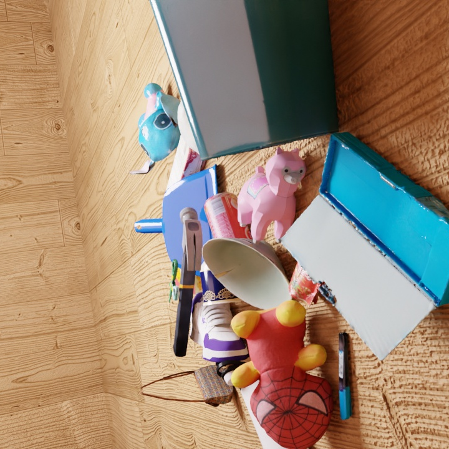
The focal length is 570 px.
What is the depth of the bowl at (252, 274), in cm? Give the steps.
Opposite edges: (203, 246), (290, 299)
Real size parallel to the image plane ≈ 17.0 cm
Apparent size = √((290 - 203)² + (299 - 246)²) = 102 px
Distance = focal length · real size / apparent size = 570 · 17.0 / 102 = 95.0 cm
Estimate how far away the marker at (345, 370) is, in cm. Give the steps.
Opposite edges: (342, 332), (345, 419)
Real size parallel to the image plane ≈ 12.2 cm
Apparent size = √((345 - 342)² + (419 - 332)²) = 87 px
Distance = focal length · real size / apparent size = 570 · 12.2 / 87 = 79.9 cm
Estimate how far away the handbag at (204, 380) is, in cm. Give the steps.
Opposite edges: (141, 386), (233, 397)
Real size parallel to the image plane ≈ 19.1 cm
Apparent size = √((233 - 141)² + (397 - 386)²) = 93 px
Distance = focal length · real size / apparent size = 570 · 19.1 / 93 = 117.1 cm
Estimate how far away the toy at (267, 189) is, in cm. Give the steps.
Opposite edges: (277, 147), (255, 242)
Real size parallel to the image plane ≈ 15.1 cm
Apparent size = √((277 - 255)² + (242 - 147)²) = 98 px
Distance = focal length · real size / apparent size = 570 · 15.1 / 98 = 87.8 cm
